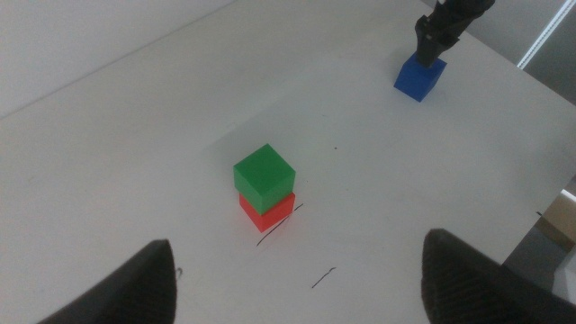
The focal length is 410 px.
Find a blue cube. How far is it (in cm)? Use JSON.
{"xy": [417, 79], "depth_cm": 62.1}
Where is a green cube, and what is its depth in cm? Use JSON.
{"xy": [265, 175], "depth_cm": 42.5}
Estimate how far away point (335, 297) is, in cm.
48.0
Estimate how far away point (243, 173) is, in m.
0.42
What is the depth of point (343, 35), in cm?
72.5
